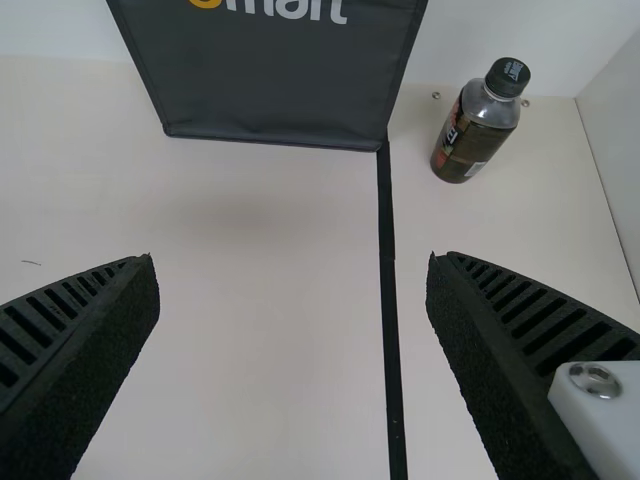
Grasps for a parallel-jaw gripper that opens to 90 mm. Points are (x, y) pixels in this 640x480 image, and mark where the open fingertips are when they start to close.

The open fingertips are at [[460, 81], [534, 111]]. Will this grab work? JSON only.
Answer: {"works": true}

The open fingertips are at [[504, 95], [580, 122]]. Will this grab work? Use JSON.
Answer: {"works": false, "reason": "finger_hits_object"}

